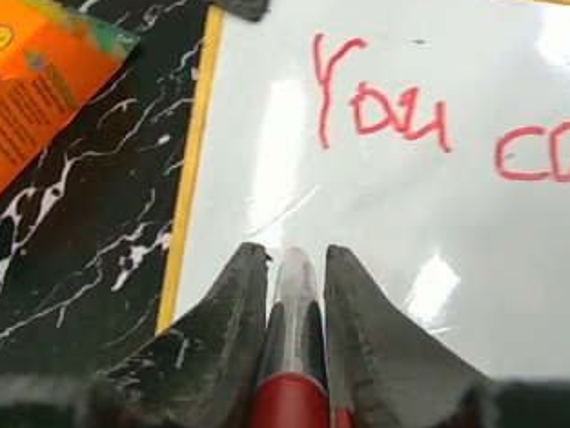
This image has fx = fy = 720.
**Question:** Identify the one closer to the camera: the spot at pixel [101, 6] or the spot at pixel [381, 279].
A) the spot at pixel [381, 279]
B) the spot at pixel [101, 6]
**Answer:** A

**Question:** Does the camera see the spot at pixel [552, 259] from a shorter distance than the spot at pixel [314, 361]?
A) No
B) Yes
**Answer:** A

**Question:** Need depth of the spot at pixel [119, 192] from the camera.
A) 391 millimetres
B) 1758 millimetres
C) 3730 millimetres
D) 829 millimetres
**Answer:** A

